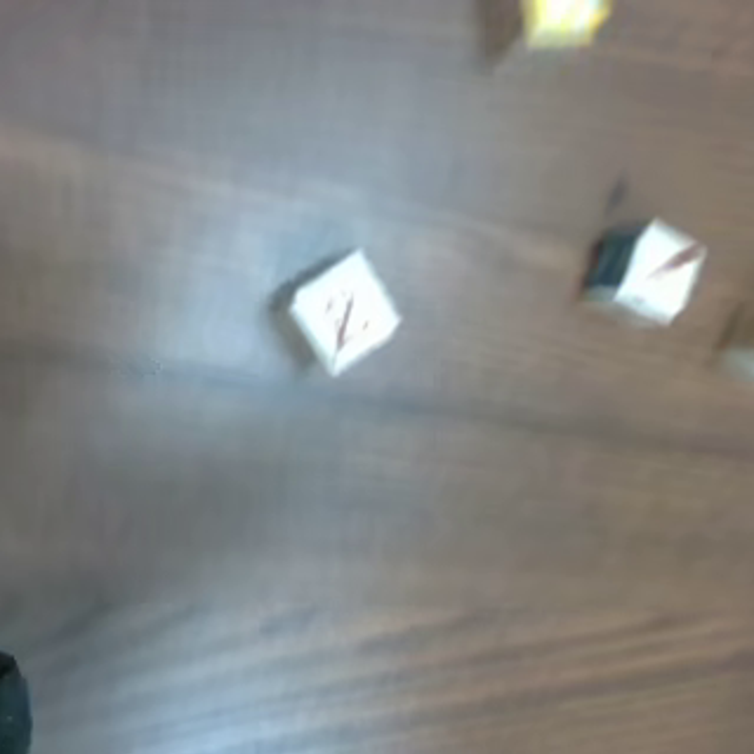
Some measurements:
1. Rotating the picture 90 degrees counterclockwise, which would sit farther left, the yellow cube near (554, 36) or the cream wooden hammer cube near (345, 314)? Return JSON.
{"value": "the yellow cube"}
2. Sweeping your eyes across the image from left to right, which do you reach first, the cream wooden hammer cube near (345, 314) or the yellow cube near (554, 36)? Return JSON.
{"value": "the cream wooden hammer cube"}
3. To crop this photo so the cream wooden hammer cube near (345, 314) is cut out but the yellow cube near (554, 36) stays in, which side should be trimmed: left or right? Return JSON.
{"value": "left"}
